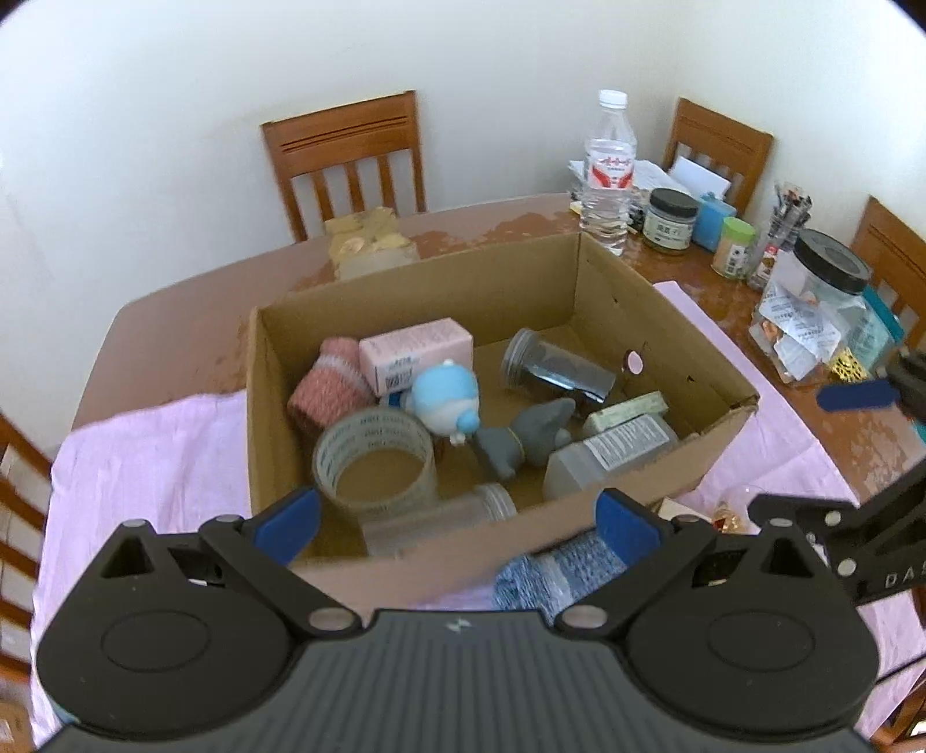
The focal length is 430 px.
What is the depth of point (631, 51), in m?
0.95
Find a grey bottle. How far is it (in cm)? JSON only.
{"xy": [608, 458], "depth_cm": 24.7}
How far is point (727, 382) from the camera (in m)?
0.24
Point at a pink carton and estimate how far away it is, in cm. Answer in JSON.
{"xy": [414, 354], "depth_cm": 31.0}
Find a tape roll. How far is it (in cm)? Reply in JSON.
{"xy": [374, 458], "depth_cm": 33.0}
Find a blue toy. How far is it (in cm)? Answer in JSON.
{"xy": [446, 403], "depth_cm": 28.0}
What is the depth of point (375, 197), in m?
1.04
